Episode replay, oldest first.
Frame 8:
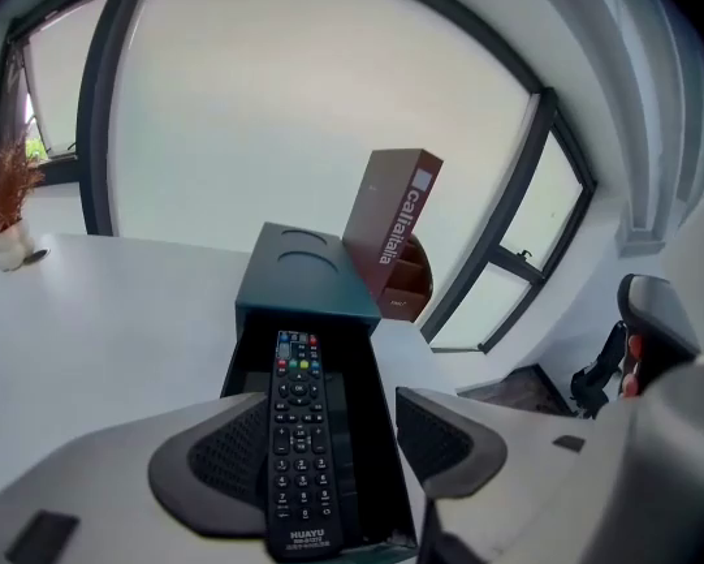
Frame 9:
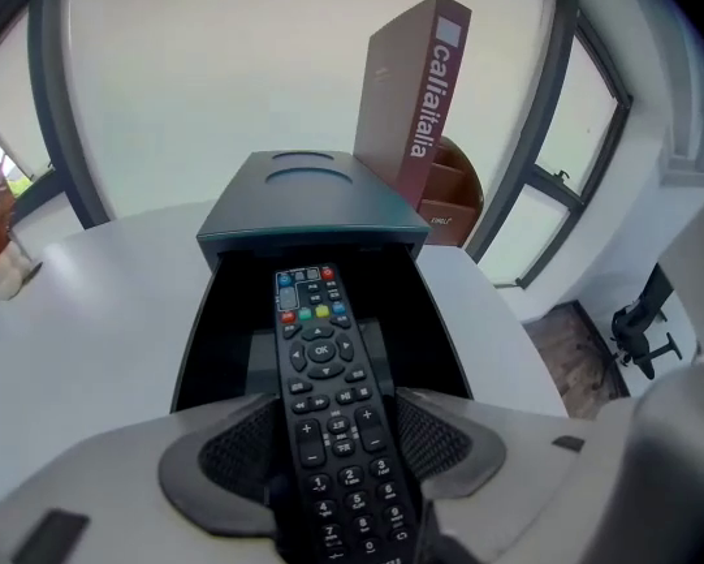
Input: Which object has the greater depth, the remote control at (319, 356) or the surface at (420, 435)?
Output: The remote control at (319, 356).
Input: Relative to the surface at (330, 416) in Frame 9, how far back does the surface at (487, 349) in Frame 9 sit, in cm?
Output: 7.2cm.
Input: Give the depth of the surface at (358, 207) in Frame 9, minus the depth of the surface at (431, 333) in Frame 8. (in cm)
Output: -107.7cm.
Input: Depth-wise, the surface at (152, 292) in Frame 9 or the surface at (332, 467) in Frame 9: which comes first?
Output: The surface at (332, 467) in Frame 9.
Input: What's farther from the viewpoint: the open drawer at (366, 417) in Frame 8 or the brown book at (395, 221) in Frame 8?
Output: The brown book.
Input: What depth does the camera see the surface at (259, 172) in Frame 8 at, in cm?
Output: 57.5cm.
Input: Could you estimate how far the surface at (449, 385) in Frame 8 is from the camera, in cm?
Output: 24.3cm.
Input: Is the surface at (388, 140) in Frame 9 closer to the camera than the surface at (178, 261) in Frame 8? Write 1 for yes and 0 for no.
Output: 1
